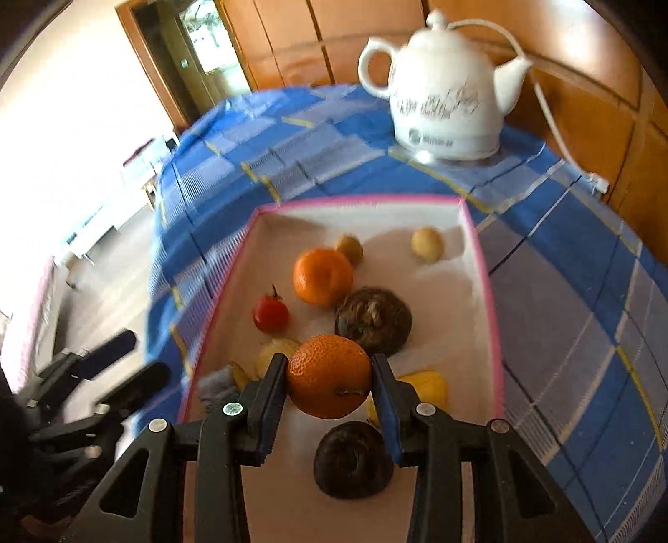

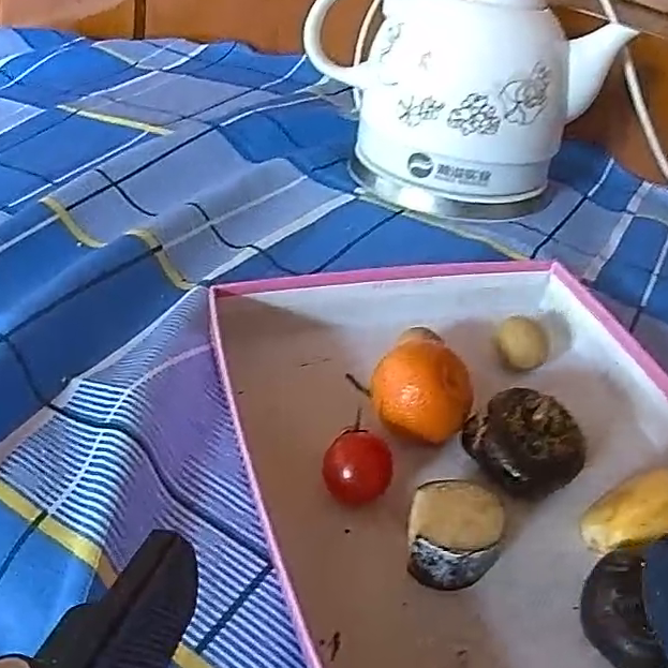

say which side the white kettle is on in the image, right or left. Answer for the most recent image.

right

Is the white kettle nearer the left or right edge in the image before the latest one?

right

